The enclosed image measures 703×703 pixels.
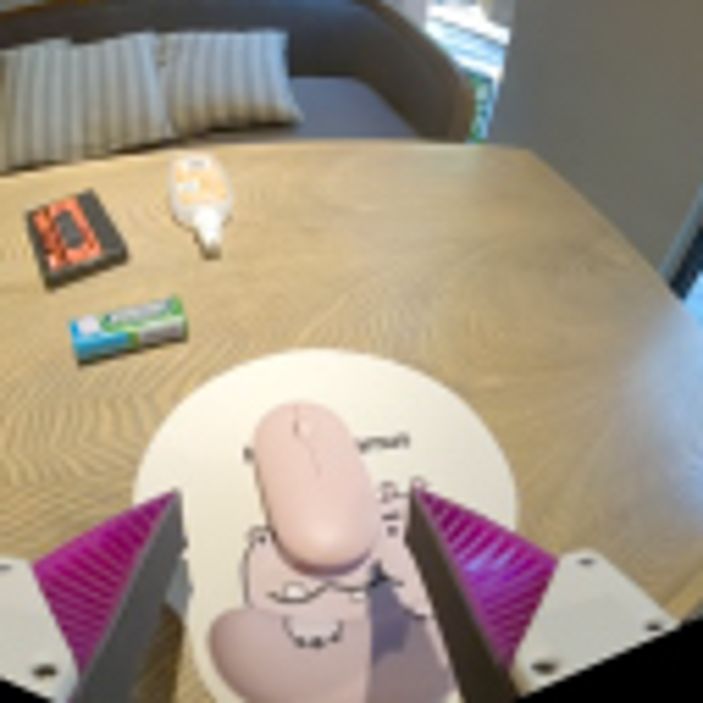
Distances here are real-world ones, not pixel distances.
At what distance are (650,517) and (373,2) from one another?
4.760ft

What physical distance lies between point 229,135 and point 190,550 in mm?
969

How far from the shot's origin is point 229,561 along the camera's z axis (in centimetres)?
23.8

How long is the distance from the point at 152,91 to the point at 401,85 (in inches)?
25.24

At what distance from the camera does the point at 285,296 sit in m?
0.381

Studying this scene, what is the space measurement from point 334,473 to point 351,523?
30mm

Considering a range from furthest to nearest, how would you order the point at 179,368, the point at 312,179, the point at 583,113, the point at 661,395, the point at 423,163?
the point at 583,113 > the point at 423,163 > the point at 312,179 > the point at 661,395 > the point at 179,368

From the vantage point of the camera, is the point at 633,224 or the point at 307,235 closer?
the point at 307,235

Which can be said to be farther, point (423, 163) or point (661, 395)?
point (423, 163)

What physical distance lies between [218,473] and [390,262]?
248 mm

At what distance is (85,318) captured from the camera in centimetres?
30.3

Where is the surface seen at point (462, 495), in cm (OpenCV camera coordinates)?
(7.1, 9.0, 28.9)

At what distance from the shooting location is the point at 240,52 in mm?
1048

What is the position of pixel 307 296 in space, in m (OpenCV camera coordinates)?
(-0.035, -0.044, 0.385)

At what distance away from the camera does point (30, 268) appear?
354mm

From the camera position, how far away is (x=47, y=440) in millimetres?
260

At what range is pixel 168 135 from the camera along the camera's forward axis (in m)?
0.956

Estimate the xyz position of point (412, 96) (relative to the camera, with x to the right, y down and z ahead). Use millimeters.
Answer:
(174, -643, 1115)

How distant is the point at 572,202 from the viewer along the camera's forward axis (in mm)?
597

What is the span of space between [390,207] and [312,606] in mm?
396

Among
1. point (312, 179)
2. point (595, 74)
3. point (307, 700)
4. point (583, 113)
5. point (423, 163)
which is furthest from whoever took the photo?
point (583, 113)

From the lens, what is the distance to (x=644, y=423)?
0.355 m

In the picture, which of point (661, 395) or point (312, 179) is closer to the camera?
point (661, 395)
